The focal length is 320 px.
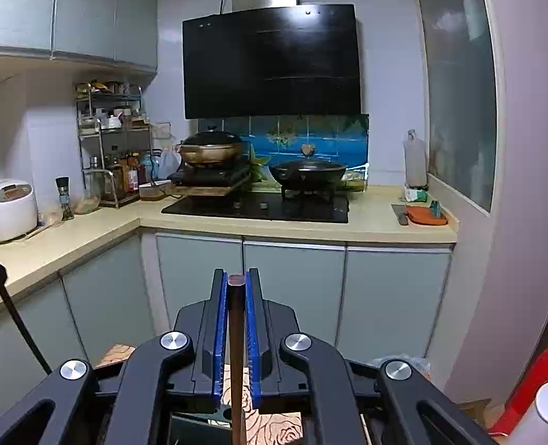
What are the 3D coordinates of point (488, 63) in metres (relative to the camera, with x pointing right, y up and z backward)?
(0.584, 0.398, -0.628)

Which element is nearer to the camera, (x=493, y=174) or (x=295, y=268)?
(x=493, y=174)

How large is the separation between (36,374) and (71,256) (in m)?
0.403

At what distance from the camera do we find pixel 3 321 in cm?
59.1

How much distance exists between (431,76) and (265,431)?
146.0cm

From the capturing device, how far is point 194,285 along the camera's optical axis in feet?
4.075

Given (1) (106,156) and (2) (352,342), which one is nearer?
(2) (352,342)

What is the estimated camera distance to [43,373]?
0.709 meters

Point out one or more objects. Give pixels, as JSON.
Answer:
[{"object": "brown chopstick", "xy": [238, 381]}]

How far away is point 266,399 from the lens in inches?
2.69

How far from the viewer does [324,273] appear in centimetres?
110.4

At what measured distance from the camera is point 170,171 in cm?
163.8

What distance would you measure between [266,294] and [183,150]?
0.669 m

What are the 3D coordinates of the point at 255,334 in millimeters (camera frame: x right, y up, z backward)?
(-5, -33, -90)

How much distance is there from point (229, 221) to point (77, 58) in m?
0.914

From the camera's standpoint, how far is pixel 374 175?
4.953 ft

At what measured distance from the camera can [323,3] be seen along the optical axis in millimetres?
1289

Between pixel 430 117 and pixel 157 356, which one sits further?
pixel 430 117
